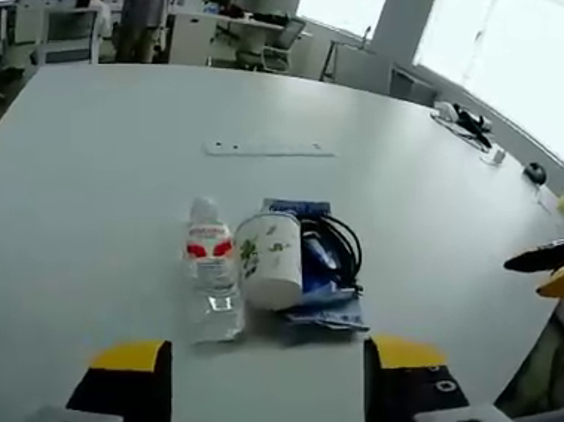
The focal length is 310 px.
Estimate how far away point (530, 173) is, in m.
1.257
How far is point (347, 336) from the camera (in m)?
0.324
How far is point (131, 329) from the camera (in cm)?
26.8
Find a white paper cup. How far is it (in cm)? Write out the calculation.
Pixel: (267, 237)
Endpoints: (267, 213), (270, 309)
Span in pixels = √((270 − 267)² + (309 − 213)²) = 96 px
Real span ≈ 9.6 cm
Depth = focal length × real span ÷ span in pixels = 310 × 9.6 ÷ 96 = 31.0 cm
